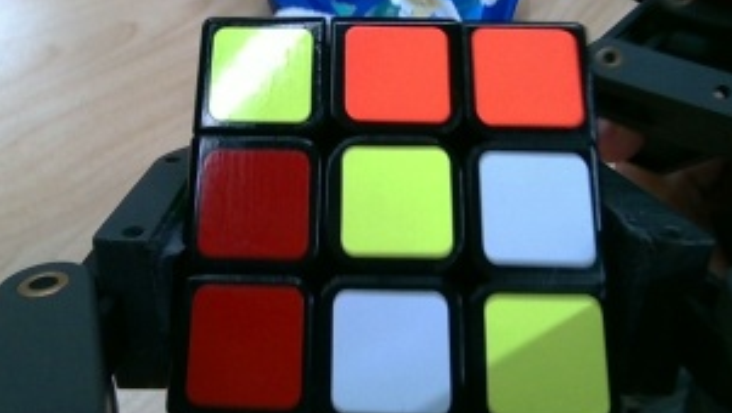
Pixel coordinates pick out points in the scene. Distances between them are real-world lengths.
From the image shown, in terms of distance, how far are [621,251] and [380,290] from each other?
35mm

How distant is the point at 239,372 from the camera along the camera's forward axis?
0.244ft

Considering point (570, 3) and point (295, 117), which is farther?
point (570, 3)

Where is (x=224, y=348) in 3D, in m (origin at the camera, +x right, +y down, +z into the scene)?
(-0.020, 0.020, 0.075)

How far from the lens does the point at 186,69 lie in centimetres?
25.6

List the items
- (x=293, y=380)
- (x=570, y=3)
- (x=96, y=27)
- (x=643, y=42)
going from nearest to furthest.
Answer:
(x=293, y=380) < (x=643, y=42) < (x=96, y=27) < (x=570, y=3)

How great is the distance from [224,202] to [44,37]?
0.742ft

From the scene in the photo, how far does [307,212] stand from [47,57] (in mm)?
222

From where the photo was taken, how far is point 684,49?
132 mm

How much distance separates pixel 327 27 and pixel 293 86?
1.1cm

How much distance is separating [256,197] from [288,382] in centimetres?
2.7

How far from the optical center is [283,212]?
78 mm

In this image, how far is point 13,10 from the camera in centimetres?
24.3

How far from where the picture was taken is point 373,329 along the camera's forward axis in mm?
75

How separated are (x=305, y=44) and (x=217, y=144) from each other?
0.069 feet

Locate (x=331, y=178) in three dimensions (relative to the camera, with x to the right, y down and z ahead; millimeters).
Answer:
(-5, -4, 79)

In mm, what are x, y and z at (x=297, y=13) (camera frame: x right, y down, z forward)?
(-35, -99, 262)

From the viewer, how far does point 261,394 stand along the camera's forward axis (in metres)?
0.07

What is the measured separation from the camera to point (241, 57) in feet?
0.27

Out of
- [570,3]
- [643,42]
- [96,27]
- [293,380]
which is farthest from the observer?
[570,3]

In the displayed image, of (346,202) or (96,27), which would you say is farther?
(96,27)

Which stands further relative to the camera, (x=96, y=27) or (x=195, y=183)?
(x=96, y=27)

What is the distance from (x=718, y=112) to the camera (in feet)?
0.37
